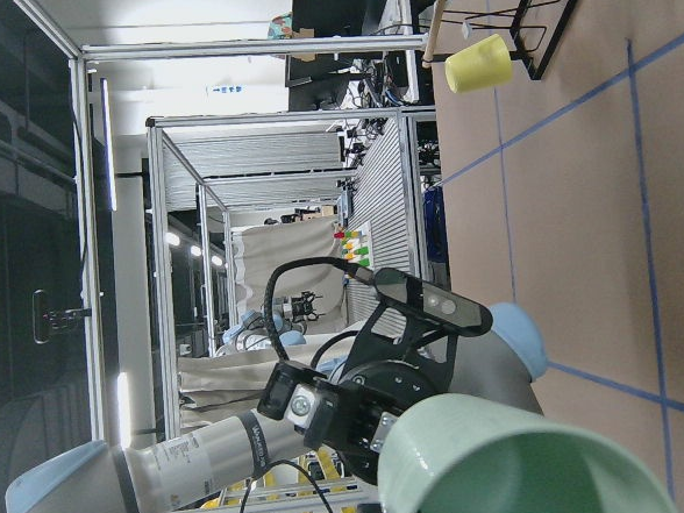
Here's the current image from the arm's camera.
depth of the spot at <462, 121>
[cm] Somewhere near 125.1 cm.
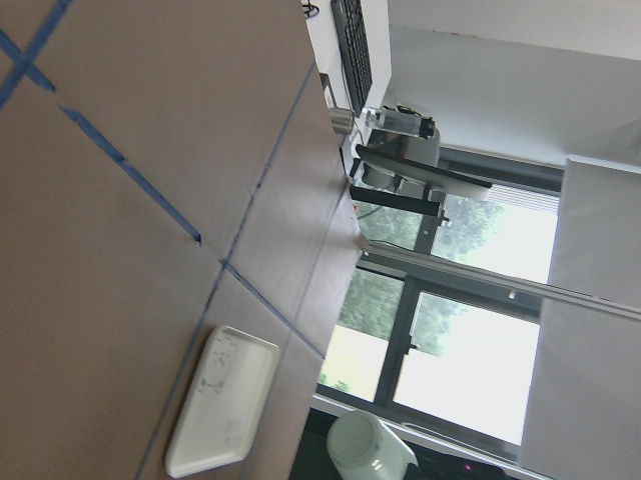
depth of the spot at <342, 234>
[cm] Somewhere near 128.8 cm.
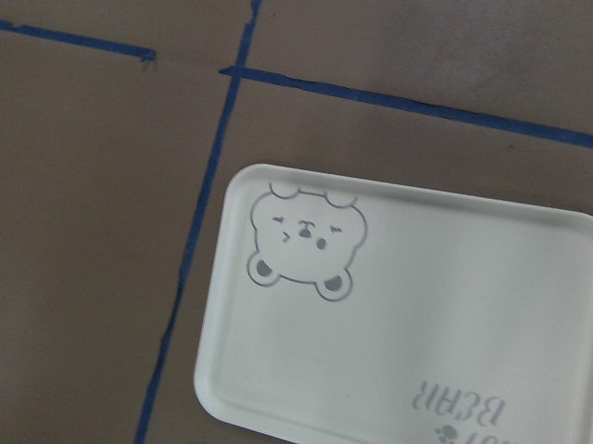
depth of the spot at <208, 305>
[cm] Somewhere near 37.2 cm.
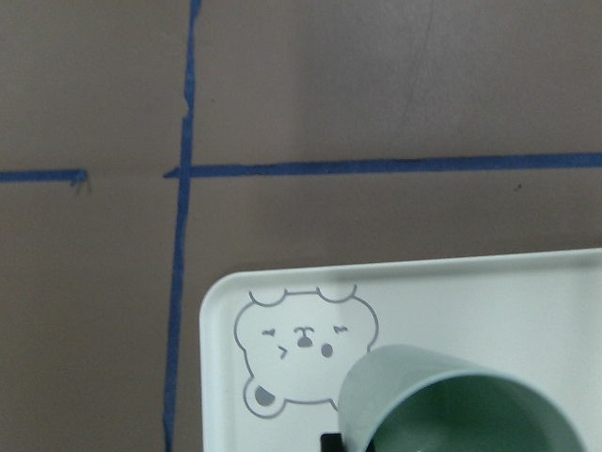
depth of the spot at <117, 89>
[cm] Somewhere near 32.5 cm.
